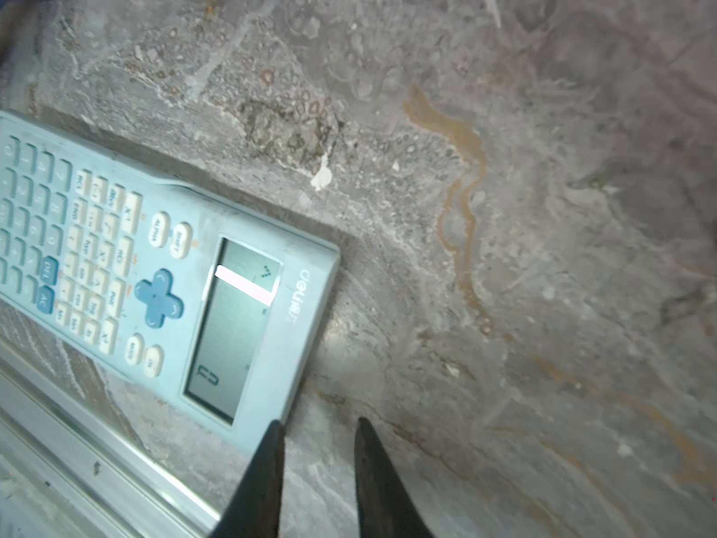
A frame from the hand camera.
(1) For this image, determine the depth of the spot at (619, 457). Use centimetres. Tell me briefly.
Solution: 9.8 cm.
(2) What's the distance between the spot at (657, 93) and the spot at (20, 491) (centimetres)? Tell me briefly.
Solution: Just about 33.2 cm.
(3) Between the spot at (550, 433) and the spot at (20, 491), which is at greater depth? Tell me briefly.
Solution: It's the spot at (20, 491).
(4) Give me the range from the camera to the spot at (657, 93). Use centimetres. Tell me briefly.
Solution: Its depth is about 8.7 cm.
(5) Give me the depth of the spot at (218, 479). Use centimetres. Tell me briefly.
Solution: Maybe 12.7 cm.
